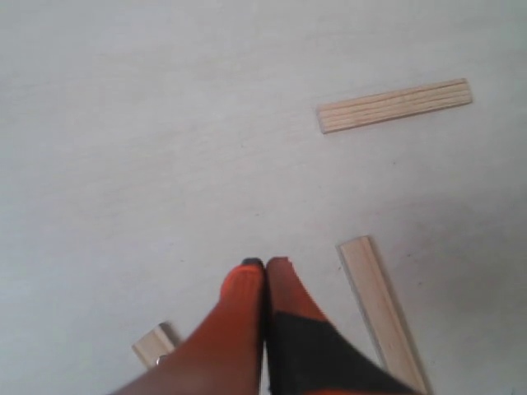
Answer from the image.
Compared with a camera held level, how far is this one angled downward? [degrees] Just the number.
77
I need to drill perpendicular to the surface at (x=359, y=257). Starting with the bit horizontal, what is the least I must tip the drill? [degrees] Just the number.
80
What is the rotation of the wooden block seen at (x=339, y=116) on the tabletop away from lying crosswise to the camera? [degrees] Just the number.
14
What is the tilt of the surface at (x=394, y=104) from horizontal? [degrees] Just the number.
3
